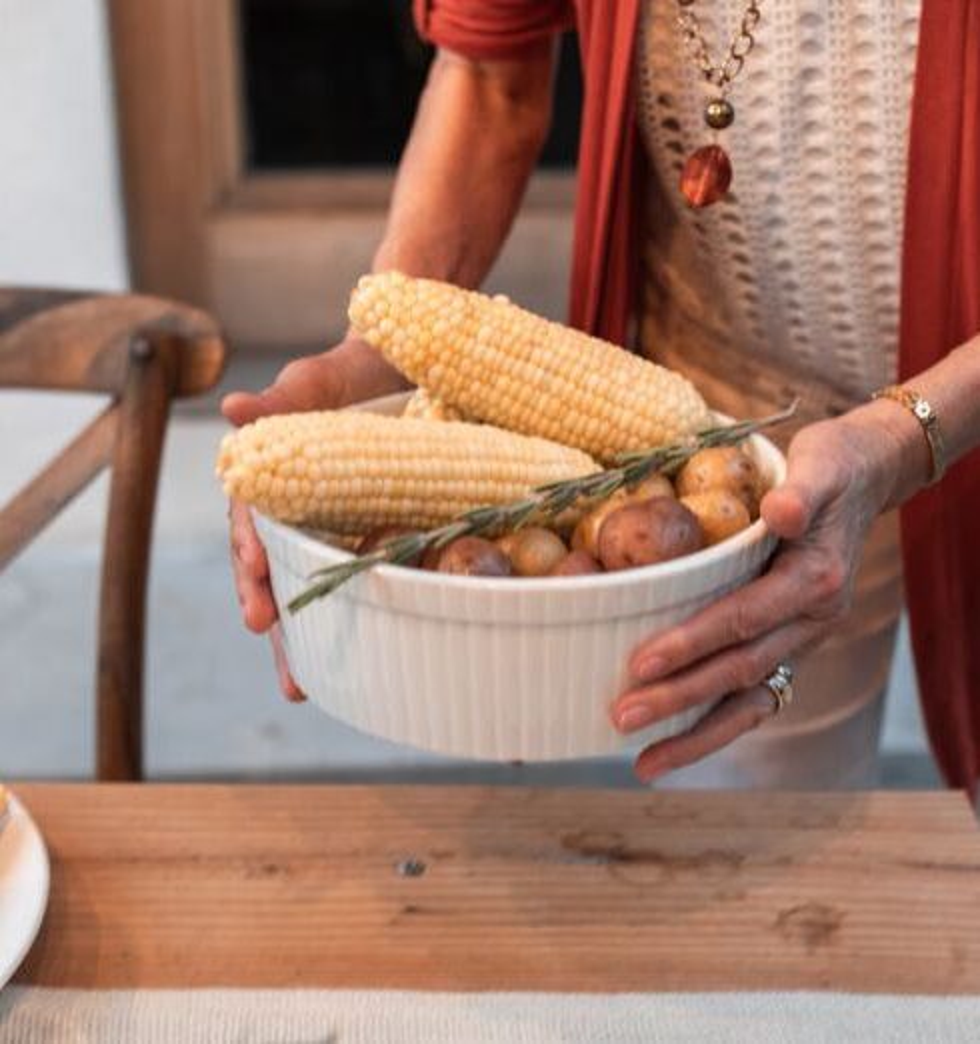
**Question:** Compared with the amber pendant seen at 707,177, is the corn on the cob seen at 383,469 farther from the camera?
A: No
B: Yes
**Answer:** A

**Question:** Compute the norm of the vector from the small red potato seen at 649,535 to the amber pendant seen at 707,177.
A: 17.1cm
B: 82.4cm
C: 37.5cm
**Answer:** C

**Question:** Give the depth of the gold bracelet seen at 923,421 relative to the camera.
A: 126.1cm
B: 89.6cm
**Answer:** A

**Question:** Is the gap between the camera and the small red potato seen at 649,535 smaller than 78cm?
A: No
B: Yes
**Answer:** A

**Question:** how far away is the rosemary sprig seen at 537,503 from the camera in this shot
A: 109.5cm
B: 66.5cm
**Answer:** A

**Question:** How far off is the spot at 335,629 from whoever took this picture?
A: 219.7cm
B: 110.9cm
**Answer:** B

